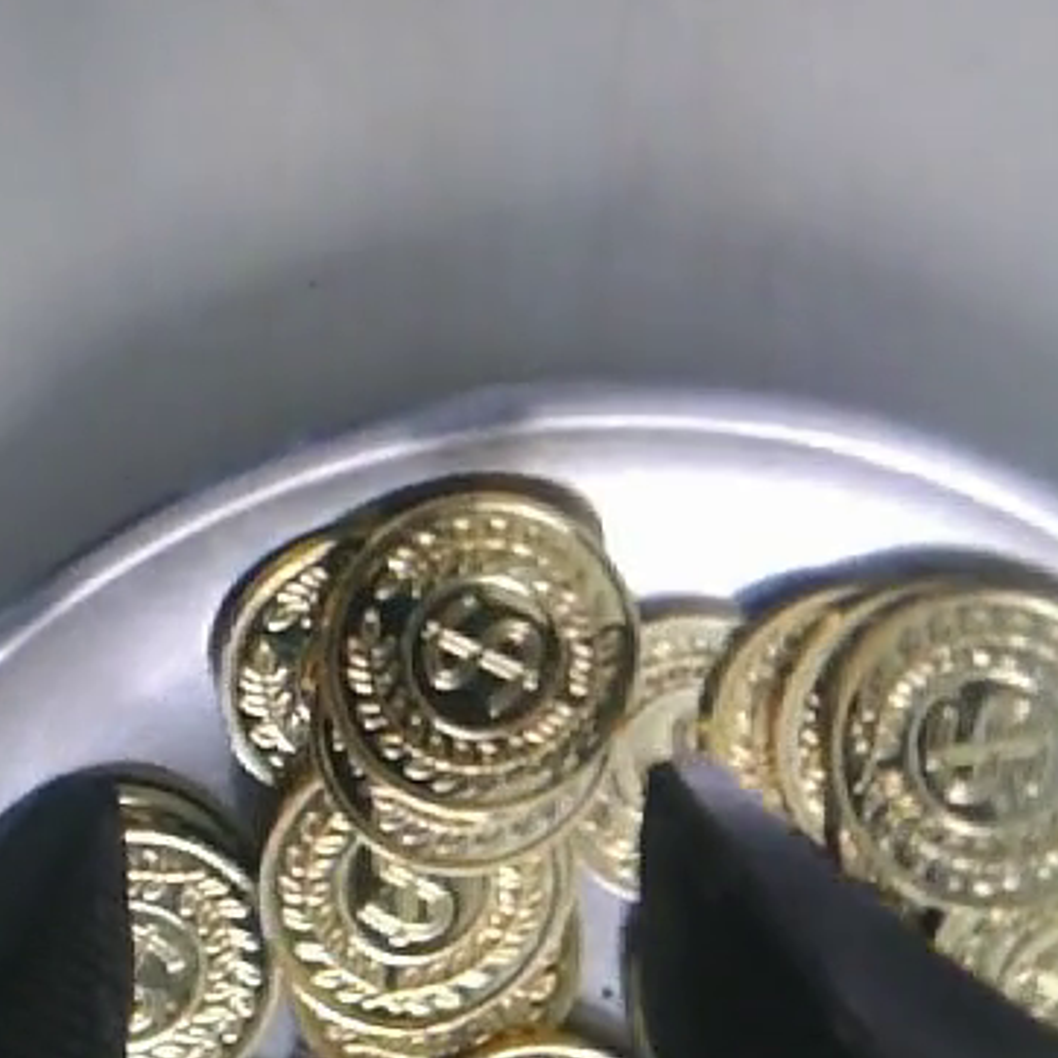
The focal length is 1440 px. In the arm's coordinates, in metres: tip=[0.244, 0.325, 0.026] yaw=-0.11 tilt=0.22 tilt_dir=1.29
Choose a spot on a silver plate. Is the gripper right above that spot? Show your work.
Silver plate: at (720, 495)
Going straight down, the gripper lands at: (357, 742)
Gap right in the picture ≈ 0.039 m
Gap up in the picture ≈ 0.026 m
Picture right, in the arm's axes = (cos(yaw), sin(yaw)) = (cos(-0.11), sin(-0.11)) = (0.994, -0.110)
Picture up, in the arm's axes = (-sin(yaw), cos(yaw)) = (0.110, 0.994)
Move = gap right × picture right + gap up × picture up = 0.039 × (0.994, -0.110) + 0.026 × (0.110, 0.994) = (0.042, 0.022) m
Target = tip + move = (0.244, 0.325) + (0.042, 0.022) = (0.286, 0.347) m
Length of the move = √(0.042² + 0.022²) = 0.047 m
Lined up (within 0.02 m)? 0.047 ≥ 0.02, so no
